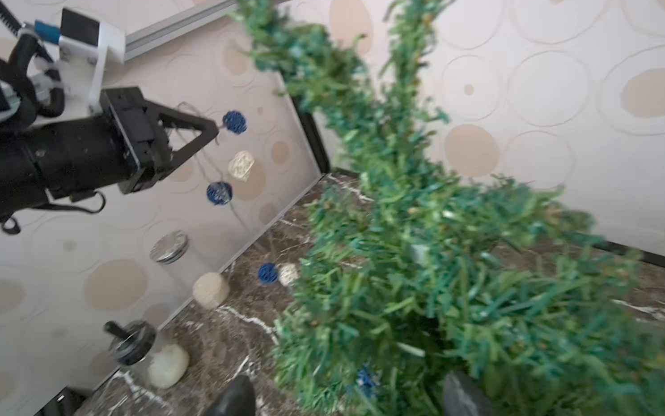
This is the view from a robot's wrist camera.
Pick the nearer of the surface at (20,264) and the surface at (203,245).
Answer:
The surface at (20,264).
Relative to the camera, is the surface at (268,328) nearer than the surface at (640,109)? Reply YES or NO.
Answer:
NO.
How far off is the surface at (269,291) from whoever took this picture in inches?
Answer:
Around 23.7 inches.
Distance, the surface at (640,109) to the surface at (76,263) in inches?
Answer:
Around 35.4 inches.
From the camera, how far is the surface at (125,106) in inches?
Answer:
Around 10.4 inches.
